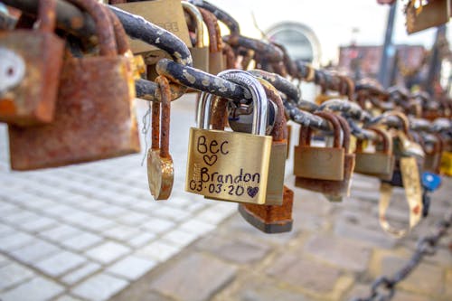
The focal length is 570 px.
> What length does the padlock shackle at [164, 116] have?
approx. 1.7 inches
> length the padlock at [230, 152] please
approx. 2.9 inches
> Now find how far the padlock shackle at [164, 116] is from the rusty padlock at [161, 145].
approx. 0.9 inches
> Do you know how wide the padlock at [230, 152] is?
approx. 1.8 inches
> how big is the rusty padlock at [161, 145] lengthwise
approx. 2.7 inches
